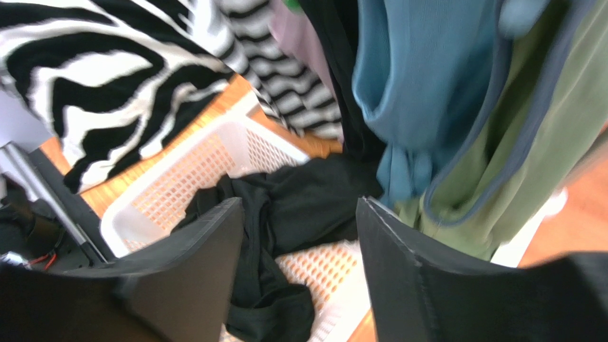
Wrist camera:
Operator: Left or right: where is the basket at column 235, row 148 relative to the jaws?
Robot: Left
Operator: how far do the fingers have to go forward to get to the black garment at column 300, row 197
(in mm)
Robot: Around 161 mm
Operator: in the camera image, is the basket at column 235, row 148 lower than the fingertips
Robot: No
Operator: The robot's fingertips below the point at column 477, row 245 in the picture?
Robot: No
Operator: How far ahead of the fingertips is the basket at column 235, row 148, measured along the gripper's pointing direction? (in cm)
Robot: Around 28.4 cm
